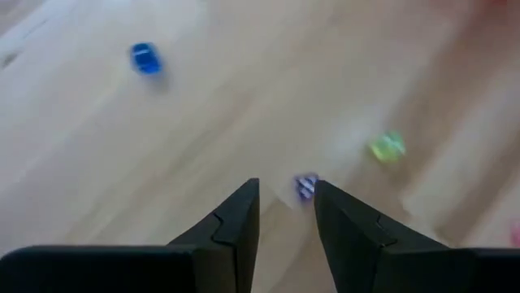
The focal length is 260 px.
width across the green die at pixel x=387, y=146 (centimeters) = 2.2
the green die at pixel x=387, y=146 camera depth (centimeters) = 17.1
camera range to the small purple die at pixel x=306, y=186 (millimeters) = 165
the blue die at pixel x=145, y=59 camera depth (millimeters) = 170
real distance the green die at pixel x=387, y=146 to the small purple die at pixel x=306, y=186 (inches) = 2.4
